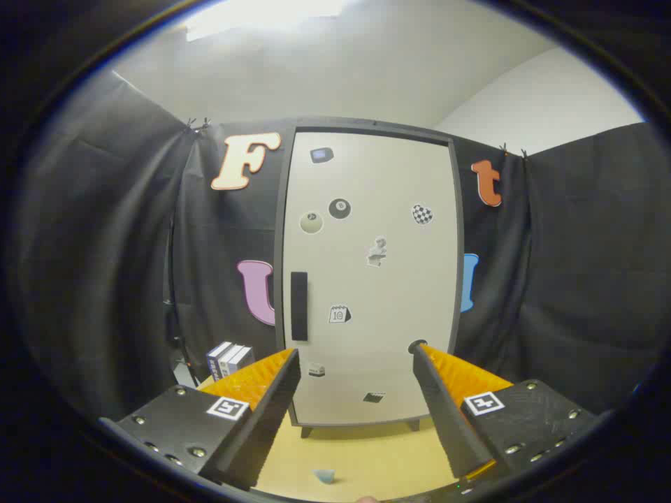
- is the dark vertical handle closer than 0.2m to the camera
(yes/no)
Not visible? Then just say "none".
- No
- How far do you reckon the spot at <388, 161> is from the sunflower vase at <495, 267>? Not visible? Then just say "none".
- none
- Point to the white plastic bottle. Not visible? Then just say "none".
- none
- I want to know how far the spot at <451, 147> is from the camera.
- 0.430m
